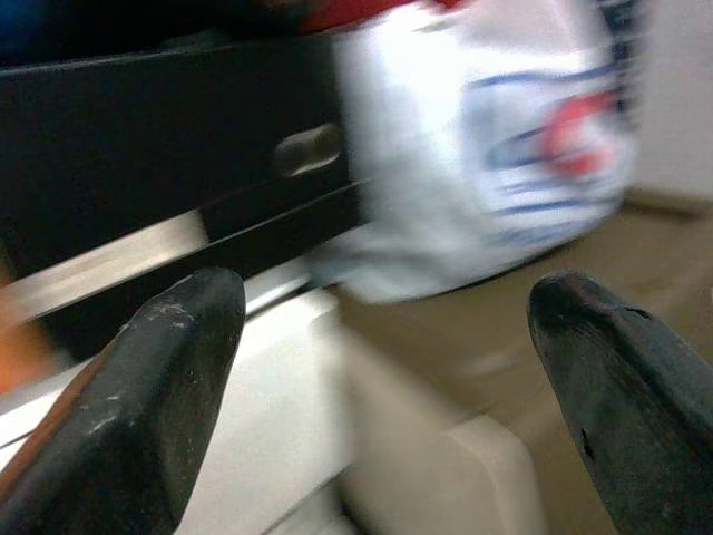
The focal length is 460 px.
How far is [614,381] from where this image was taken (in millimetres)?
69

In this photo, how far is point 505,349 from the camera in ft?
0.907

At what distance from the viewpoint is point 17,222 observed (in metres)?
0.182

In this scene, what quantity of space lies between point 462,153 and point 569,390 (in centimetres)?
24.2

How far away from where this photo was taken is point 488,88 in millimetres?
304

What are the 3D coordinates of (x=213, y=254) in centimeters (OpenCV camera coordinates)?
(-7.8, -0.8, 24.2)

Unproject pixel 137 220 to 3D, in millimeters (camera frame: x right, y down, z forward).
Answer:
(-104, -23, 212)

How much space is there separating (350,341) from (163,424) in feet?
0.813

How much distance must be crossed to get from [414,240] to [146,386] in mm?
257

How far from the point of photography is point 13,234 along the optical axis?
0.598ft

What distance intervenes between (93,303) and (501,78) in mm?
281

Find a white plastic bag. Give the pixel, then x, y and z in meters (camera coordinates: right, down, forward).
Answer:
(490, 144), at (0.089, -0.085, 0.309)

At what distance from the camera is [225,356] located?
0.087 m

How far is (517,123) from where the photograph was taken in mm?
310

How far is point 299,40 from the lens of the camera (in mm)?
239

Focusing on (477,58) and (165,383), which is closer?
(165,383)

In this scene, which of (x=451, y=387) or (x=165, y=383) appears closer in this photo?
(x=165, y=383)
